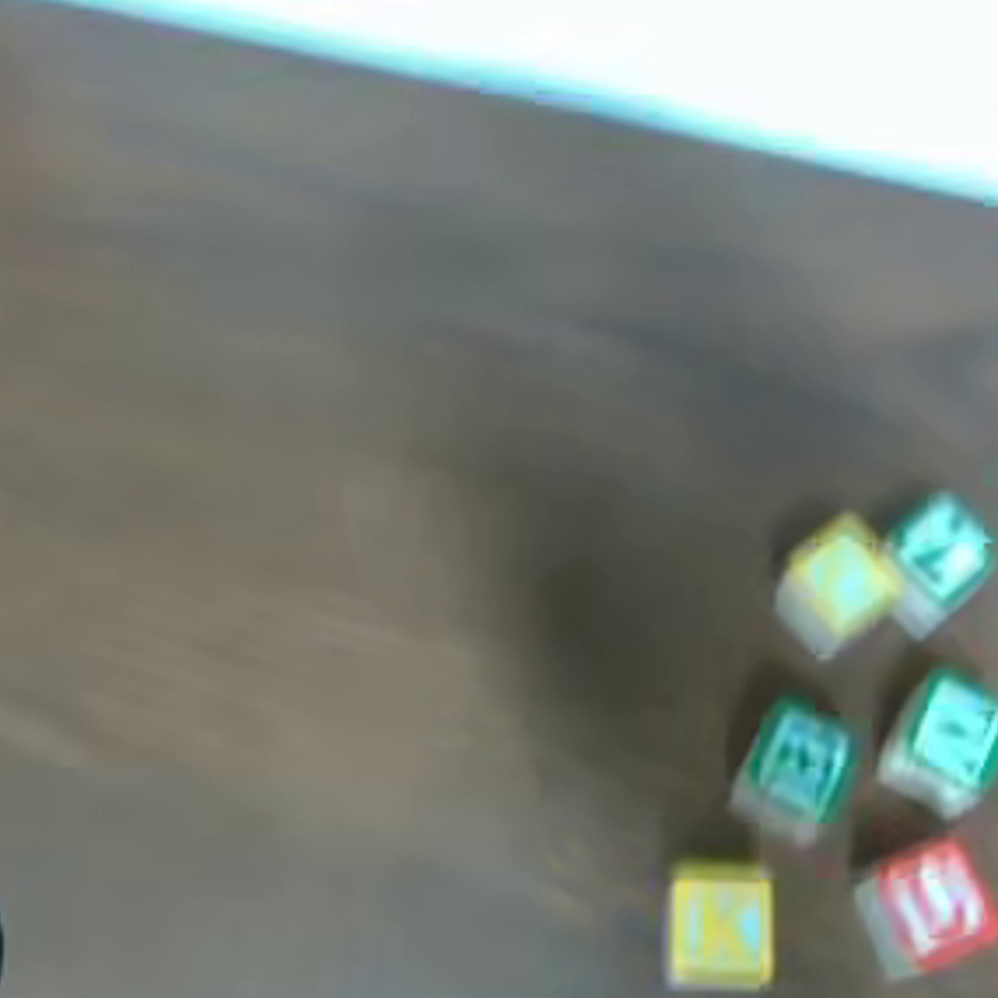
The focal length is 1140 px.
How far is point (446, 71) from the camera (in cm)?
54.9
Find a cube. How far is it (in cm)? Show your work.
Position in the image: (929, 908)
Edges: (869, 938), (981, 881)
Span in the image = √((981 - 869)² + (938 - 881)²) = 126 px
Physical span ≈ 3.9 cm
Depth = focal length × physical span / span in the image = 1140 × 3.9 / 126 = 35.3 cm
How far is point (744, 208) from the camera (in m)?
0.513
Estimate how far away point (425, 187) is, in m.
0.518
